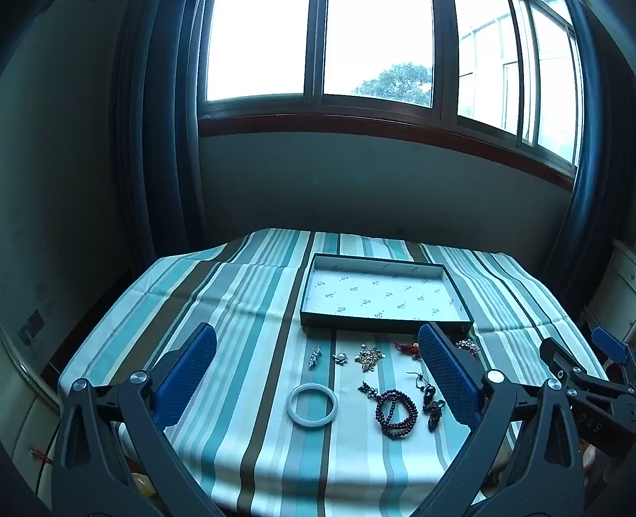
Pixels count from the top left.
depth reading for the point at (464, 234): 978 mm.
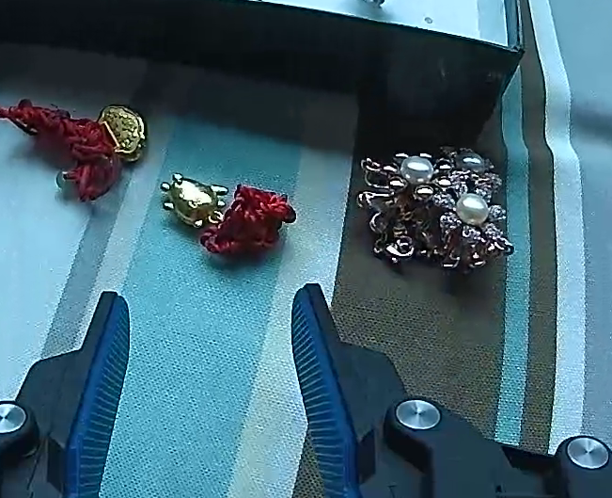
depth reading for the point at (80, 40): 182 mm.
